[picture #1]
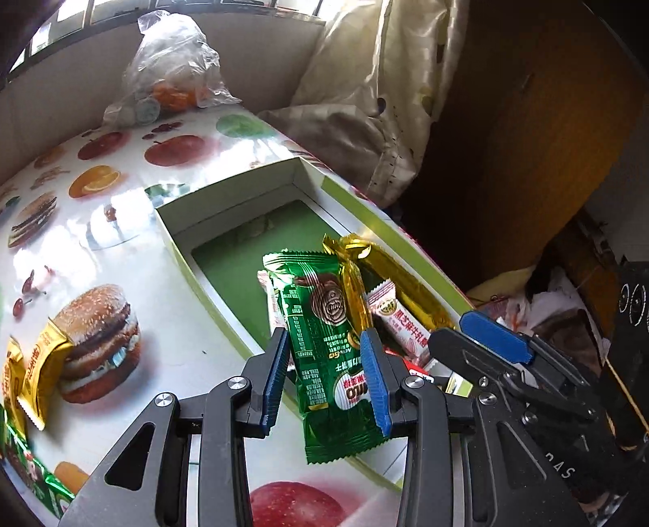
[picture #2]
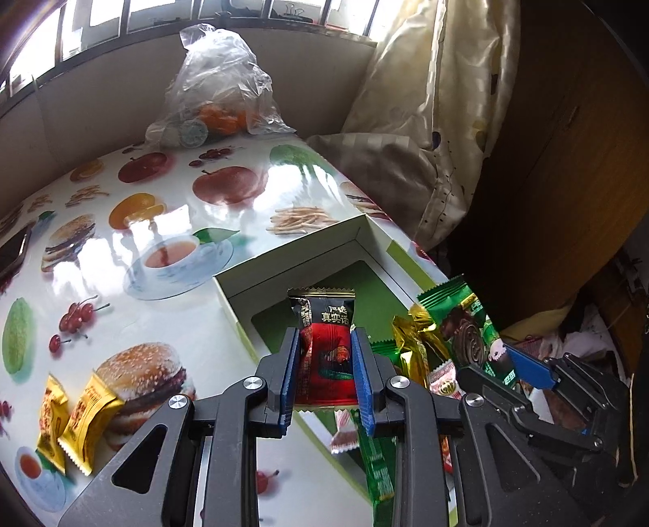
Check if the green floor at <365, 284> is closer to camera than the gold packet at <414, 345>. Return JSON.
{"value": false}

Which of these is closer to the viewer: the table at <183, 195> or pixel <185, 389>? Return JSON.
{"value": "pixel <185, 389>"}

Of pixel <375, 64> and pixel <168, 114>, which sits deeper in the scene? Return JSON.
{"value": "pixel <375, 64>"}

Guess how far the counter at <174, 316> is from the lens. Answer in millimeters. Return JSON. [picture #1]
{"value_mm": 146}

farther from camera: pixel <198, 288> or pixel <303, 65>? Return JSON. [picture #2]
{"value": "pixel <303, 65>"}

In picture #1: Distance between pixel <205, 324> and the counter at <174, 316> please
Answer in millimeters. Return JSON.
{"value_mm": 23}

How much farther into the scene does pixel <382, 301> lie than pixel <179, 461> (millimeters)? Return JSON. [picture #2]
{"value_mm": 170}

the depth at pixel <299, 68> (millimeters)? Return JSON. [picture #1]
{"value_mm": 494}

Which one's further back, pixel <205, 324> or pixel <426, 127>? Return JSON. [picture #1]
{"value": "pixel <426, 127>"}

